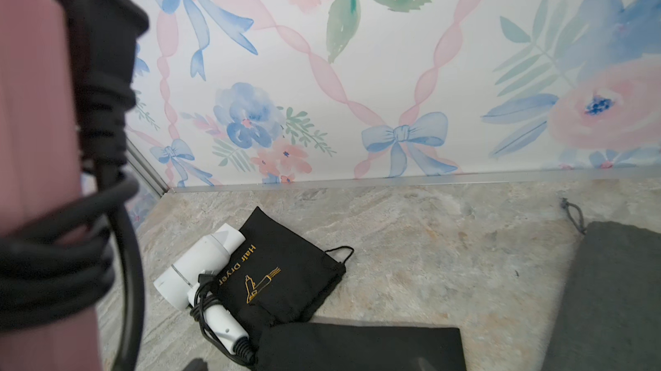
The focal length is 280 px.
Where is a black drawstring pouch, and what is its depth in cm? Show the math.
Position in the image: (280, 277)
Endpoints: (250, 339), (299, 235)
Span in the image = sqrt((299 - 250)^2 + (339 - 235)^2) = 115 px
Real span ≈ 18.7 cm
Depth = focal length * real span / span in the image = 280 * 18.7 / 115 = 45.5 cm
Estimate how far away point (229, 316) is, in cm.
43.6
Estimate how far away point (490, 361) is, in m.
0.323
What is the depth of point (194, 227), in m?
0.675
